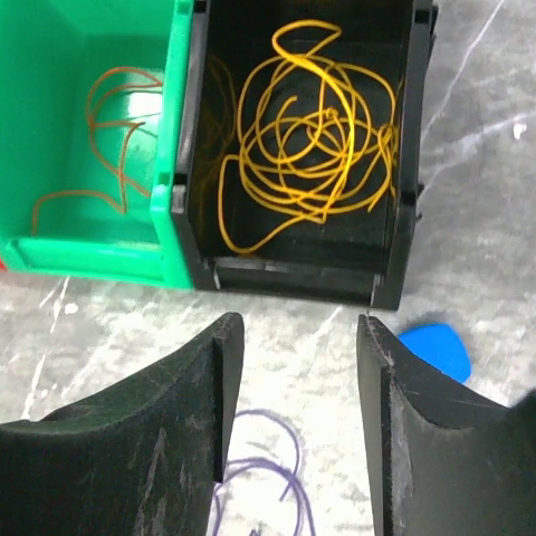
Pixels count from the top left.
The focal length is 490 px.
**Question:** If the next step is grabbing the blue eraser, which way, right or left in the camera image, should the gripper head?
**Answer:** Right

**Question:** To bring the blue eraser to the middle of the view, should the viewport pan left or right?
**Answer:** Right

